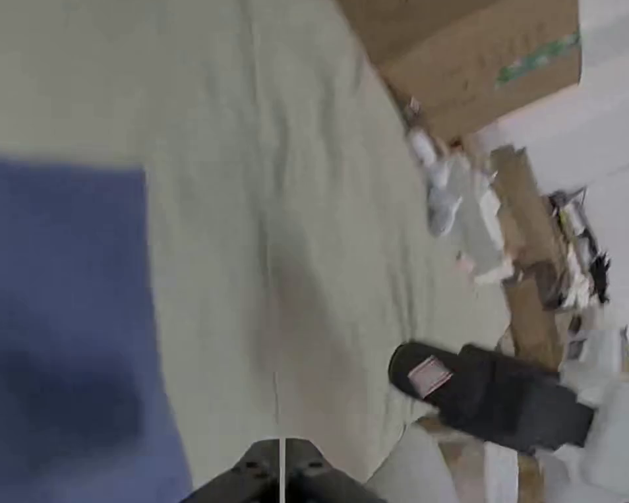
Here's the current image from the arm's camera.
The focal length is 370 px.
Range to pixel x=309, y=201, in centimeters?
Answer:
roughly 30.8 cm
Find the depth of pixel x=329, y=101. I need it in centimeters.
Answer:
roughly 42.6 cm
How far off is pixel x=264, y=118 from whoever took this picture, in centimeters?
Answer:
roughly 29.8 cm
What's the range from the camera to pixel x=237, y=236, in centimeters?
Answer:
roughly 22.6 cm
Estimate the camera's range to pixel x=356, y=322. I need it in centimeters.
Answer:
roughly 30.2 cm
